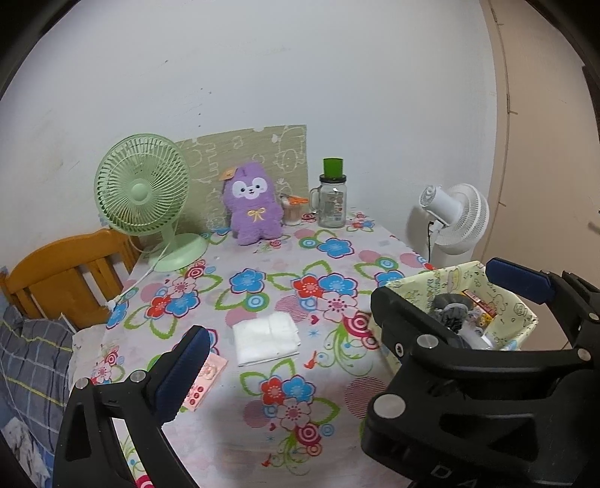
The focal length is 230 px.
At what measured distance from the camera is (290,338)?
303 mm

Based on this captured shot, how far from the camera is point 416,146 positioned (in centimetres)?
71.9

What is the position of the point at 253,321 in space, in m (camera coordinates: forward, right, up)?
(0.325, -0.072, -0.085)

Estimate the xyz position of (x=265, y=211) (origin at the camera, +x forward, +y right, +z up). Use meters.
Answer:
(0.556, -0.093, 0.127)

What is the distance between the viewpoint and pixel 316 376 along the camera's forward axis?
0.893 ft

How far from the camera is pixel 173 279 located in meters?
0.46

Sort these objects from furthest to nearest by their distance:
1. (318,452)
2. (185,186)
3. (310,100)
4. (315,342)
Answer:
(310,100), (185,186), (315,342), (318,452)

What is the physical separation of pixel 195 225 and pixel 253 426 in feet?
1.92

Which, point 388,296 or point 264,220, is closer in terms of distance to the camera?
point 388,296

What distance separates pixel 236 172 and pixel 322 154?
10.41 inches

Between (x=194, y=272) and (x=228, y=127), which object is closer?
(x=194, y=272)

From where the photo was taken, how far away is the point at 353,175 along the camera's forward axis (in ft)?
2.35

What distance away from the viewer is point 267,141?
22.94 inches

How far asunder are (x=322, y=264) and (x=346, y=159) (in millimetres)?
399

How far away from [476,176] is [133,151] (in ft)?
4.45

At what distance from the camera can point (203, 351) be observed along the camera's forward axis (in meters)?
0.10

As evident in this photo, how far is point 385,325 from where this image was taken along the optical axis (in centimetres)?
8.3
